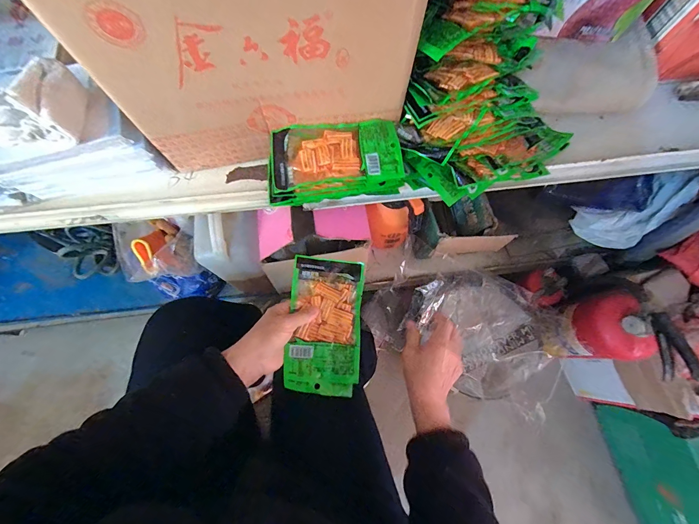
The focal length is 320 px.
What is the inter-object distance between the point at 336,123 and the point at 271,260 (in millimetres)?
276

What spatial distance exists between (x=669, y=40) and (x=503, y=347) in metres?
0.604

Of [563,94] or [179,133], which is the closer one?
[179,133]

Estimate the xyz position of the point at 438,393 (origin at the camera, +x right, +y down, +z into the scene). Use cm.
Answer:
(11.5, 16.9, 40.7)

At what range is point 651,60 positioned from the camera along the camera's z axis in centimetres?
47.2

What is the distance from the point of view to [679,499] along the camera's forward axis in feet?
2.289

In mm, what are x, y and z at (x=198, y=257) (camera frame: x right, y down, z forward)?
(-277, -9, 583)

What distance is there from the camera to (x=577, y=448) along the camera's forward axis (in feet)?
2.795

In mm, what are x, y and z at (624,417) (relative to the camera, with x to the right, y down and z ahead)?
(690, 389, 792)

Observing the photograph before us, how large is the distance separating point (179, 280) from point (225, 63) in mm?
557

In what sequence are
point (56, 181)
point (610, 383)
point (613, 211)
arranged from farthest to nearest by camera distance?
point (610, 383)
point (613, 211)
point (56, 181)

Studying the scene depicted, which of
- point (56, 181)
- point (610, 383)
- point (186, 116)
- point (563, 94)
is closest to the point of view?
point (186, 116)

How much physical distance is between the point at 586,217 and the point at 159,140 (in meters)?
0.860

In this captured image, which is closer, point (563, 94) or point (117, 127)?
point (117, 127)

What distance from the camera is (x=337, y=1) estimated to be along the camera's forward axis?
0.281 meters

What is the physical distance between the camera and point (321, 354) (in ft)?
1.425

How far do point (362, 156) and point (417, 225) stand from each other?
29.3 centimetres

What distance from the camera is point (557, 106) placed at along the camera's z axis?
48.5 centimetres

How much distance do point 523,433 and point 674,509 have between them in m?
0.310

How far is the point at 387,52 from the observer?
0.333 meters

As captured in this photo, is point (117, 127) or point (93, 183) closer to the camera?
point (117, 127)

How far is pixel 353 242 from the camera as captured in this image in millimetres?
589

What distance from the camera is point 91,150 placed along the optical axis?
40.2 cm
